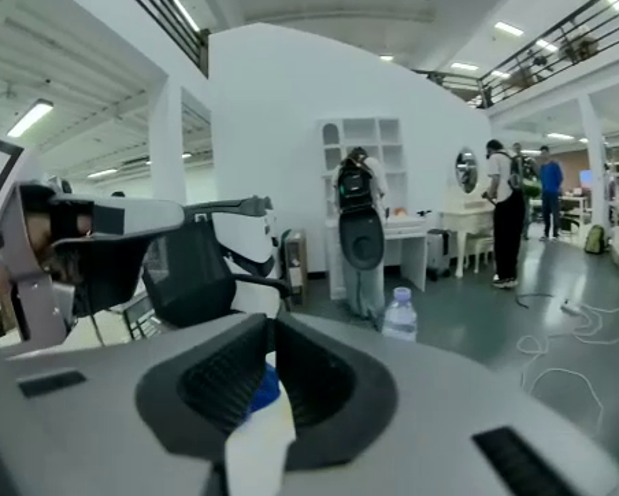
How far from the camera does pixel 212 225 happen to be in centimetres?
105.7

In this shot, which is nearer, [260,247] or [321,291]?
[260,247]

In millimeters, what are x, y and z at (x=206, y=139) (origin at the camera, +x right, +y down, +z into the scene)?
(-1836, -1941, 3053)

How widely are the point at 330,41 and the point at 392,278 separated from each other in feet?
10.039

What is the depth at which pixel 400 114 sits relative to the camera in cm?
209.1

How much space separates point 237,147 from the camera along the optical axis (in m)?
2.112

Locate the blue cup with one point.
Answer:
(263, 385)

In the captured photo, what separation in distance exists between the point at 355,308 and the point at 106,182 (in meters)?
6.514

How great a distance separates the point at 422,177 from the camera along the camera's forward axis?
227.9cm

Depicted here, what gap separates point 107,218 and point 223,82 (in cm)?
283.8

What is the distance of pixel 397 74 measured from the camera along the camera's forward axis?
198.6cm

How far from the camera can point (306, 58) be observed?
188.5cm

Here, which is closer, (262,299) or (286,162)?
(262,299)

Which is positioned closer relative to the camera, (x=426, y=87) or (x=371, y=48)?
(x=426, y=87)

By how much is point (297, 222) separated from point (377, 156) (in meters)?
1.147

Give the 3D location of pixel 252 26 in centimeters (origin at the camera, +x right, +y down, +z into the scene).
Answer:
(-63.8, -293.0, 171.9)

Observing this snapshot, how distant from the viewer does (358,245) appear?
4.705 feet

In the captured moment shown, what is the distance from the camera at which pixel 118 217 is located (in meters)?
0.118
